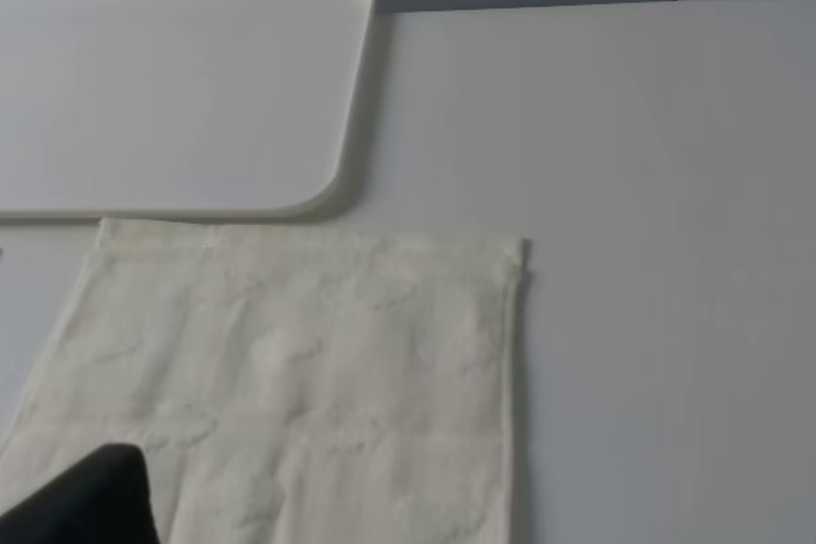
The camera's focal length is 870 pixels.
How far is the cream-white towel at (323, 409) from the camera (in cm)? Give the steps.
Real size ≈ 24.2 cm
Edges: (23, 396), (512, 418)
Size in pixels = √((512 − 23)² + (418 − 396)²) = 489 px
Distance from the camera = focal length × real size ÷ size in pixels = 870 × 24.2 ÷ 489 = 43.1 cm
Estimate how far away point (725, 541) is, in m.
0.375
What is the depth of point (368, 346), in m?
0.444
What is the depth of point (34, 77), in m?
0.606
